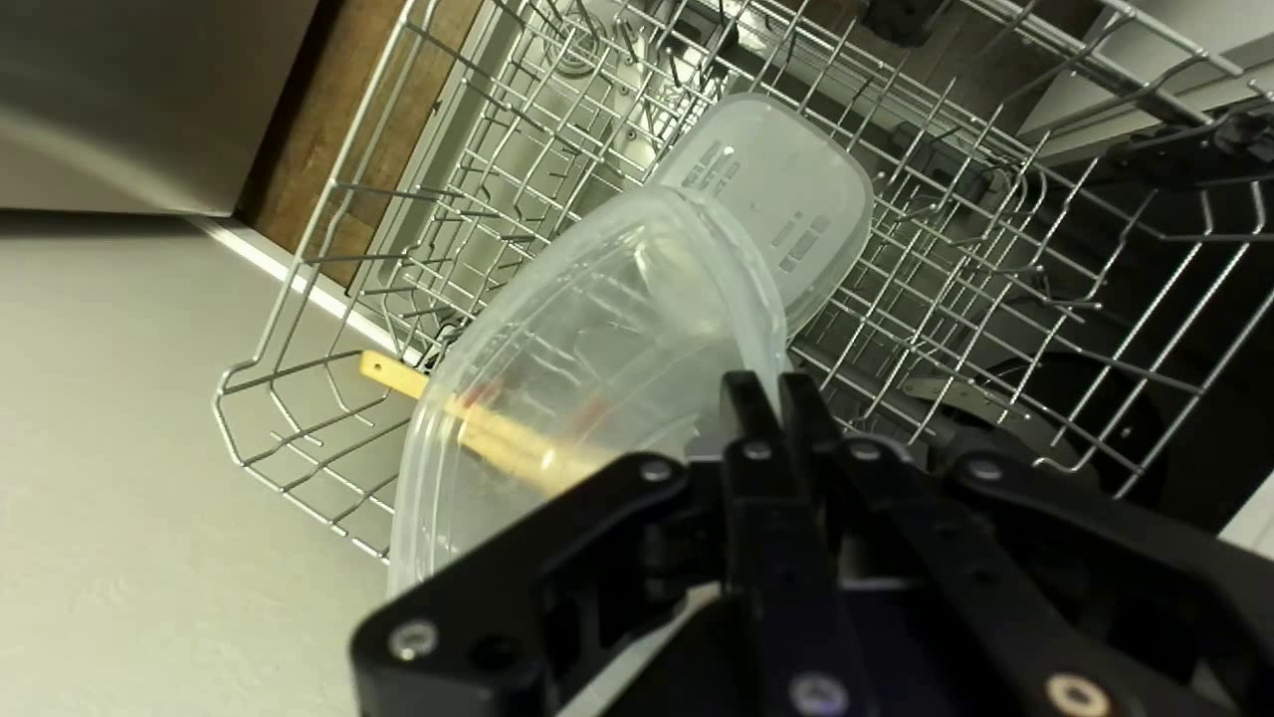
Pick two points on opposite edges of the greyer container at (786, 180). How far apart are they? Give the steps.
Physical span ≈ 14.7 cm
Edge pixels: (696, 124), (847, 274)
Apparent span = √((847 - 696)² + (274 - 124)²) = 213 px
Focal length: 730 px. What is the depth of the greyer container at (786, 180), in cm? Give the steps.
Distance = focal length × physical span / apparent span = 730 × 14.7 / 213 = 50.4 cm
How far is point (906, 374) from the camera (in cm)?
59.4
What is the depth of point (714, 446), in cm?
13.3
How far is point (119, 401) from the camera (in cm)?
70.0
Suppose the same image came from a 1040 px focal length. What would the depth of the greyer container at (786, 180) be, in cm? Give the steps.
Distance = focal length × physical span / apparent span = 1040 × 14.7 / 213 = 71.8 cm
